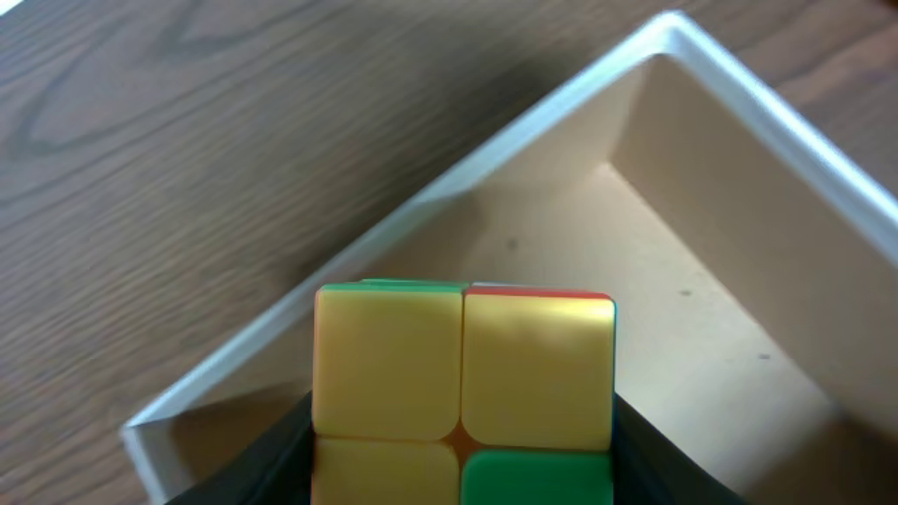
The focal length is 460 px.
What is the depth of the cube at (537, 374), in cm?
7.4
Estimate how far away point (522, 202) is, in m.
0.190
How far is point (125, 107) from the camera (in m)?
0.270
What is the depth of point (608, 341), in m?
0.075
